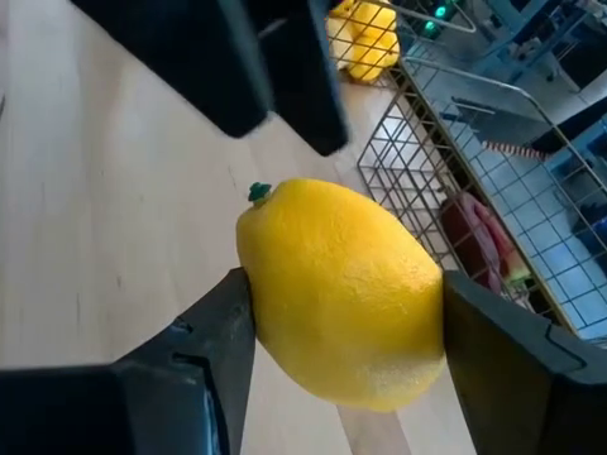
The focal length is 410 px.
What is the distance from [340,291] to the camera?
9.0 centimetres

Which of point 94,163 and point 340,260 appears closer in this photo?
point 340,260

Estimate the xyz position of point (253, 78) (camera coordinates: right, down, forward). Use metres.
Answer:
(-0.010, -0.031, 0.086)

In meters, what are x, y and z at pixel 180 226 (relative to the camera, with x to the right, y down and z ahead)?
(-0.092, -0.001, 0.307)

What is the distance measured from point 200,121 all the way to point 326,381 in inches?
13.09

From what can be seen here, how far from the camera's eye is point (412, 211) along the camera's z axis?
45.2 centimetres

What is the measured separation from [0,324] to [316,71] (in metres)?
0.21

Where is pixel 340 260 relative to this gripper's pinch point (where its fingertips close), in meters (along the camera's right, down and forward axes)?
(-0.003, -0.011, -0.017)

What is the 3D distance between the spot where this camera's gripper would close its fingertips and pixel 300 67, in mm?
85

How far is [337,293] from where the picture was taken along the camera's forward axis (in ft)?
0.29

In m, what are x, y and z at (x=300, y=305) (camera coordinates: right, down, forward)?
(-0.001, 0.017, 0.091)

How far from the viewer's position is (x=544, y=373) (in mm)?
63

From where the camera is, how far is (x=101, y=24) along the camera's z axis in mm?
89

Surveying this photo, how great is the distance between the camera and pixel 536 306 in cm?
44.7

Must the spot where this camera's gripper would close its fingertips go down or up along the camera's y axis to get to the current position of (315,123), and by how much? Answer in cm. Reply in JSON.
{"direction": "up", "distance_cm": 5.5}

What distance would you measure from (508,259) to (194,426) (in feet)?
1.43

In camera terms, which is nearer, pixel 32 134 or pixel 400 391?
pixel 400 391

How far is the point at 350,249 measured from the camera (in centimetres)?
9.3

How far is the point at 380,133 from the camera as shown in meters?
0.52

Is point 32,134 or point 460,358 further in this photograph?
point 32,134

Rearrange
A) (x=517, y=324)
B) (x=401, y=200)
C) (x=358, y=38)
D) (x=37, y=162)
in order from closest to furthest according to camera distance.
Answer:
(x=517, y=324) → (x=37, y=162) → (x=401, y=200) → (x=358, y=38)

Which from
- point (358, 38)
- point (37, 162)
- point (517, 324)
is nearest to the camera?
point (517, 324)

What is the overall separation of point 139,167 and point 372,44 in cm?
36.0

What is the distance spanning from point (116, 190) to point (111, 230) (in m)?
0.04

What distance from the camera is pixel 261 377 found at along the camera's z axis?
27.0 centimetres

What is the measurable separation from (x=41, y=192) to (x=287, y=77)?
0.21 meters

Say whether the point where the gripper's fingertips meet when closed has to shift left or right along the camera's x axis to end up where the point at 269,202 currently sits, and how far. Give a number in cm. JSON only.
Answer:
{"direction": "left", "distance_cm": 2.0}
